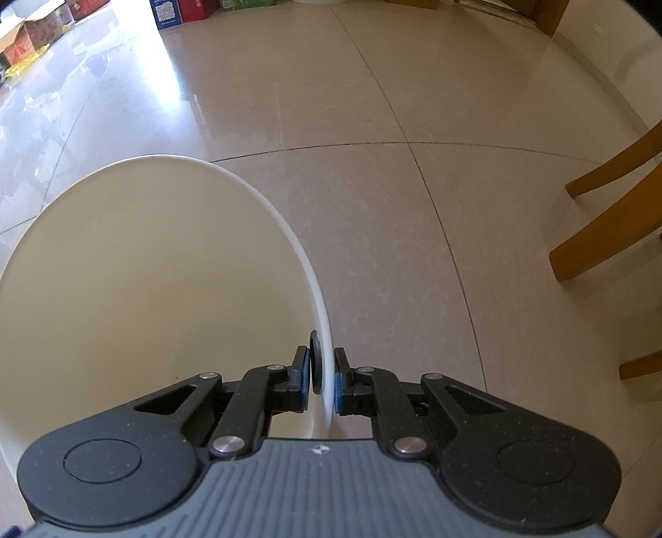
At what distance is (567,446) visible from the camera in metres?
0.05

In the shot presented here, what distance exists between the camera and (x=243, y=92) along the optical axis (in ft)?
1.82

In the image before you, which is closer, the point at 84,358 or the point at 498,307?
the point at 84,358

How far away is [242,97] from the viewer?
0.55 metres

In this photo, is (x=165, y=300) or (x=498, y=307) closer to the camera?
(x=165, y=300)

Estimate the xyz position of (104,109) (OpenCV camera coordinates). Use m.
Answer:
(-0.599, -0.476, 0.540)

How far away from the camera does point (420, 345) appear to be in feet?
1.35

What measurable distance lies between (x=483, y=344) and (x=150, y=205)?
446mm

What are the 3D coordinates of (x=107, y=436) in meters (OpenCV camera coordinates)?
(-0.051, 0.033, 0.051)

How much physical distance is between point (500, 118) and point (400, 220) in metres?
0.47

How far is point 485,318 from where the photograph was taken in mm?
430

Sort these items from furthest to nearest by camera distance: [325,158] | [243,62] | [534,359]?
[243,62] > [325,158] > [534,359]

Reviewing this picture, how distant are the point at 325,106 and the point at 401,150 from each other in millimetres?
187

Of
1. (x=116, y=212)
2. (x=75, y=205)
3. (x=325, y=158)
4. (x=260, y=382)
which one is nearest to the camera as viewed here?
(x=260, y=382)

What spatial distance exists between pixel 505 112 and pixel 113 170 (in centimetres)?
85.0

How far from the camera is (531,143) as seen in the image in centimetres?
58.3

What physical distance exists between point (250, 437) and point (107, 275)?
0.659 ft

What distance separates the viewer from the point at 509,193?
0.52 m

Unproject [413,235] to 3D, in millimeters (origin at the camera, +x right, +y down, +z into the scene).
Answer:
(128, -85, 465)

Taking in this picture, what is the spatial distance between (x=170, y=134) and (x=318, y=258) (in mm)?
417

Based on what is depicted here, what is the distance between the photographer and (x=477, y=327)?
425 mm

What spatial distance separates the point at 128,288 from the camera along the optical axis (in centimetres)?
19.9

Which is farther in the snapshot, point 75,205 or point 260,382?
point 75,205
